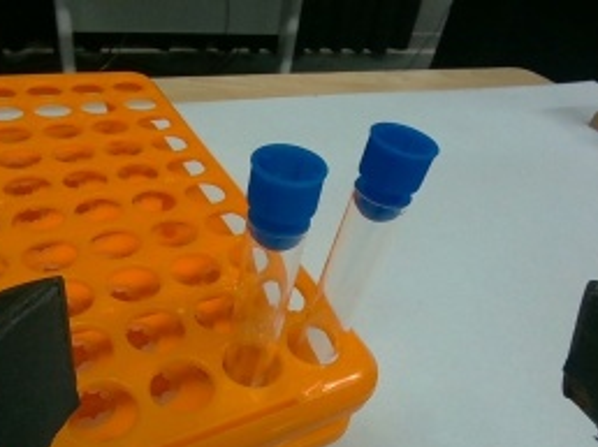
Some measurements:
Longest side of the blue cap @ (290,167) — how long?
0.023 m.
how far apart the blue cap @ (290,167) and the orange rack @ (70,184)
0.141 m.
Which has the larger depth value, the blue cap @ (290,167) or the orange rack @ (70,184)?
The orange rack.
Give your best guess for how wide the blue cap @ (290,167) is.
0.015 m.
